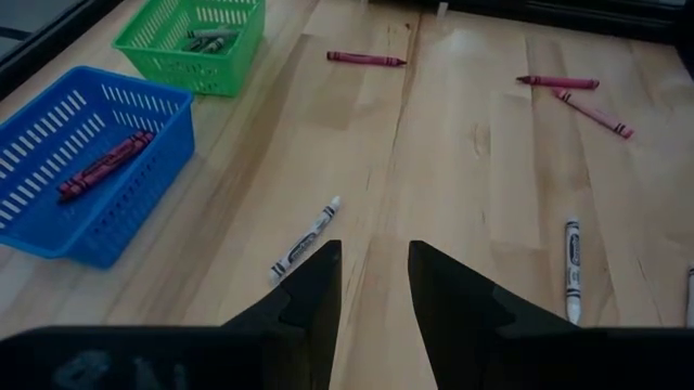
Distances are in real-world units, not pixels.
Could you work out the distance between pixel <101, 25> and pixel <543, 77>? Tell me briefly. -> Straight line: 53.4 cm.
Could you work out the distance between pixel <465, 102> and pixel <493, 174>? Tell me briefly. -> Straight line: 9.9 cm.
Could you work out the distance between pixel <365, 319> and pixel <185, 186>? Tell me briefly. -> Straight line: 18.5 cm.
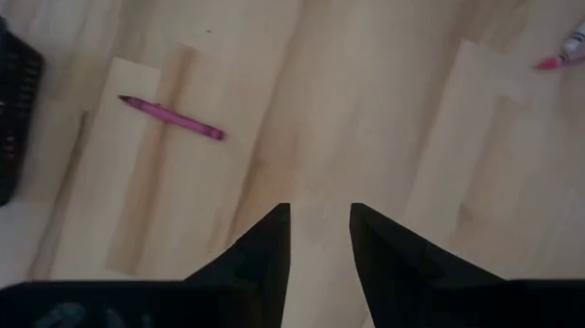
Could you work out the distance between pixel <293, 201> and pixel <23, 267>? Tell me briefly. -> Straight line: 23.9 cm.
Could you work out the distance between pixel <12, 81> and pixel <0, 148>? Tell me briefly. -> Straight line: 5.1 cm.
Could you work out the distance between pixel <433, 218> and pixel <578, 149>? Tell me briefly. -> Straight line: 14.1 cm.
